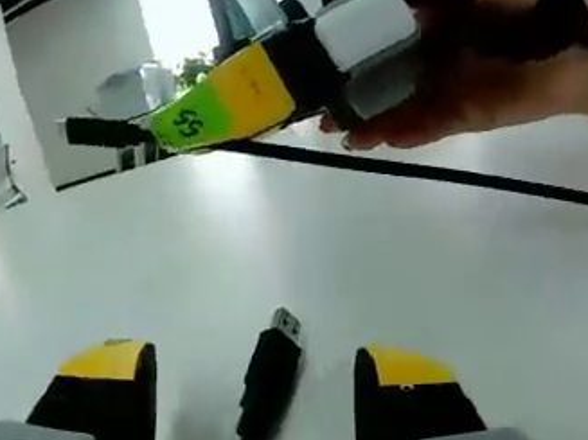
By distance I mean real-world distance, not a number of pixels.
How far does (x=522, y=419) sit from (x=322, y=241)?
0.514 feet

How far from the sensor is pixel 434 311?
15.0 centimetres

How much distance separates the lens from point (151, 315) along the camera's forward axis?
19.5cm

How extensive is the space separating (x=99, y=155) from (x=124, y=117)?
310.3 cm

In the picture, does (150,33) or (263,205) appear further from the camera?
(150,33)

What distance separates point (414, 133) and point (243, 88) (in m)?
0.097

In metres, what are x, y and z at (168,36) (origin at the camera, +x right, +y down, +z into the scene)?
(-1.531, -2.248, 4.098)

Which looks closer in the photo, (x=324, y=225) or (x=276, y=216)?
(x=324, y=225)

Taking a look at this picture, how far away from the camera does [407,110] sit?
0.174 metres

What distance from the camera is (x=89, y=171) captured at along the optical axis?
4.622 meters

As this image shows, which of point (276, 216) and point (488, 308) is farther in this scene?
point (276, 216)

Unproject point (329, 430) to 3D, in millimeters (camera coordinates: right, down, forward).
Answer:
(14, 71, 113)

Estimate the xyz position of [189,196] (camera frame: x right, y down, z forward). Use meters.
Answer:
(-0.104, -0.022, 0.368)

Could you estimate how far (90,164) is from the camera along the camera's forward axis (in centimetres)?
458.7

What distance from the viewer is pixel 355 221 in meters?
0.241

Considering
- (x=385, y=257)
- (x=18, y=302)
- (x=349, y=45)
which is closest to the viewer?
(x=349, y=45)

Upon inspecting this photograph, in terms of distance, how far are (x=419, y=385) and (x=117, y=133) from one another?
13.4cm

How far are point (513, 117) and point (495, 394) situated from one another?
0.455ft

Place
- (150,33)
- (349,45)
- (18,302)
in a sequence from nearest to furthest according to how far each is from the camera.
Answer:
(349,45) < (18,302) < (150,33)

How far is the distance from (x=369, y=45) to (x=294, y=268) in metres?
0.127

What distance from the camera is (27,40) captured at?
12.385ft

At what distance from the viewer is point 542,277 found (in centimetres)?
14.3

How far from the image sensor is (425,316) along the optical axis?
5.89 inches
